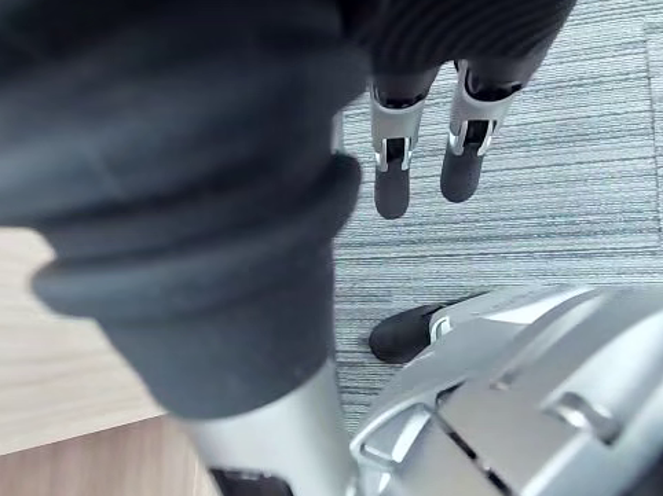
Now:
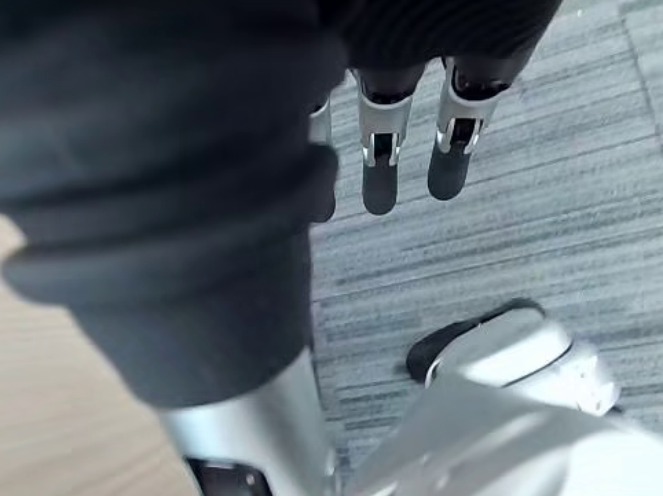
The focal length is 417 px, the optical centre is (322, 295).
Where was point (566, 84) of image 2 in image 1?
[577, 92]
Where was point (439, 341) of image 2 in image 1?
[406, 319]
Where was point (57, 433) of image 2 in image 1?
[1, 307]
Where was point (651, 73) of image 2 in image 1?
[661, 96]
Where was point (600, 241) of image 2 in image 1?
[578, 250]
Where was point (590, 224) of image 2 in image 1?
[572, 232]
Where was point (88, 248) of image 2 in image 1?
on the gripper
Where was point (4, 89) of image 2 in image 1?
on the gripper
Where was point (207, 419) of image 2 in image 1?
on the gripper
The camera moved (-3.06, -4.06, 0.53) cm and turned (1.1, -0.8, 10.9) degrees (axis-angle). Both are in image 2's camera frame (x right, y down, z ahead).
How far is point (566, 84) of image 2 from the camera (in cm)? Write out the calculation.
In image 1: (577, 92)
Lens distortion: small
Without the rotation = (577, 92) rotated by (-1.1, 0.8, -10.9) degrees = (540, 55)
Disparity in y = 55 − 84 = -29 px
Pixels from centre = 55 − 295 = -240 px
Depth = (focal length × move down − pixels from centre × move ahead) / disparity = (417 × (-4.06) − (-240) × 0.53) / (-29) = (-1693.02 − (-127.2)) / (-29) = -1565.82 / (-29) = 54.0 cm
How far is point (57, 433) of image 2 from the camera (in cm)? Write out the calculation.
In image 1: (1, 307)
Lens distortion: small
Without the rotation = (1, 307) rotated by (-1.1, 0.8, -10.9) degrees = (18, 374)
Disparity in y = 374 − 433 = -59 px
Pixels from centre = 374 − 295 = 79 px
Depth = (focal length × move down − pixels from centre × move ahead) / disparity = (417 × (-4.06) − 79 × 0.53) / (-59) = (-1693.02 − 41.87) / (-59) = -1734.89 / (-59) = 29.4 cm
